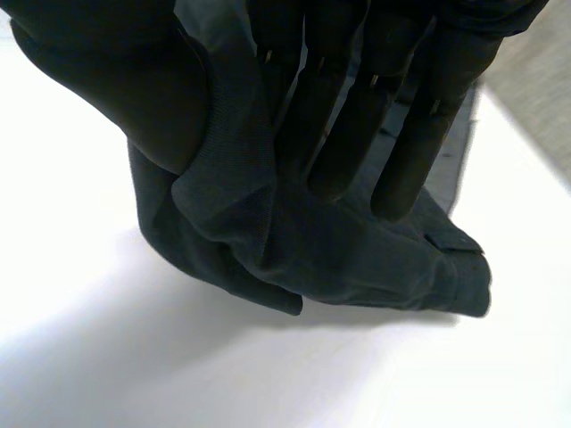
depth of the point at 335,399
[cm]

About 27.4 cm

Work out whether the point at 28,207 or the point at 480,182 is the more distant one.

The point at 480,182

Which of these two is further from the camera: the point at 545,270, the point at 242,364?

The point at 545,270

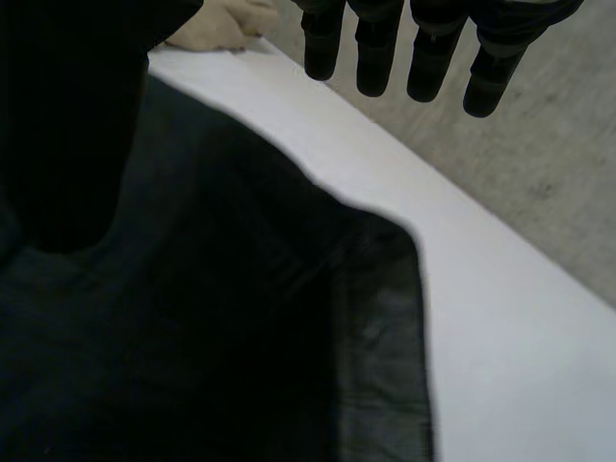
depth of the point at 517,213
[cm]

About 56.4 cm

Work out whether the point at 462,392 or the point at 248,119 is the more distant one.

The point at 248,119

